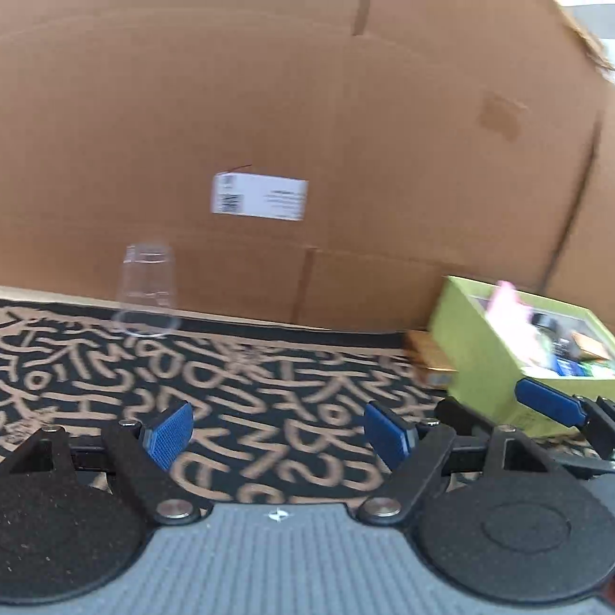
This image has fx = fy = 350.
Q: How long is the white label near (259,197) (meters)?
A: I'd put the white label near (259,197) at 0.086 meters.
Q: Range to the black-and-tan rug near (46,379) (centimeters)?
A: About 24.1 centimeters.
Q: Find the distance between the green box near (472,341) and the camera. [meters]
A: About 0.297 meters.
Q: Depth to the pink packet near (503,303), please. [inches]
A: Maybe 13.0 inches.
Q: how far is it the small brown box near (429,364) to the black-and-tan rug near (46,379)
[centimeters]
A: Looks like 34.6 centimeters.
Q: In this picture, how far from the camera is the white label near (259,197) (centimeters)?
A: About 30.7 centimeters from the camera.
